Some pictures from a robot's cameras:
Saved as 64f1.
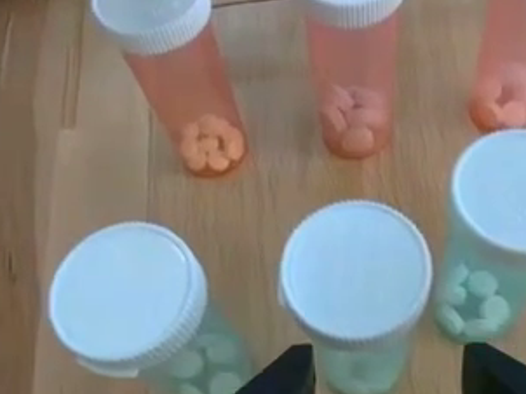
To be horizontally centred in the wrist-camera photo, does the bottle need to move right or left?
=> Right
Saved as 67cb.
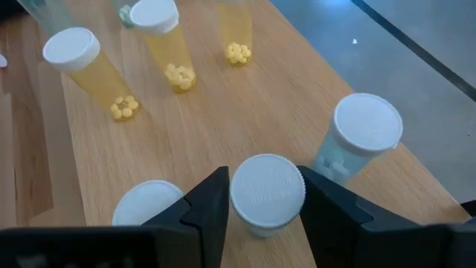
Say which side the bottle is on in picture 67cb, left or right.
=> Left
